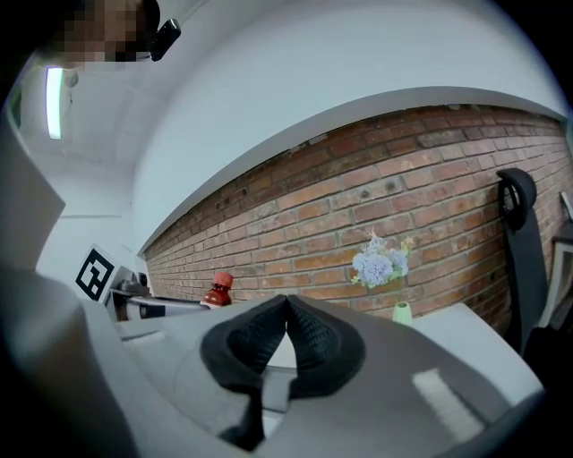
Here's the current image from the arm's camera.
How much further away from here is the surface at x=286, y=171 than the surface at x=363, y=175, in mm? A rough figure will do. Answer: 112mm.
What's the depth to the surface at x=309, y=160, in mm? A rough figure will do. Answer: 456mm.
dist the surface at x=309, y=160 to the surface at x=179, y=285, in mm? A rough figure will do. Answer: 1374mm.
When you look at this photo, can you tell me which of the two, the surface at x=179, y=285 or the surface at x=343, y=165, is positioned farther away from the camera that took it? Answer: The surface at x=179, y=285.
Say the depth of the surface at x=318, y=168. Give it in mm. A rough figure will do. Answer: 444mm.
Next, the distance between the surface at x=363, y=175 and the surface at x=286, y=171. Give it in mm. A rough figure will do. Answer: 278mm.
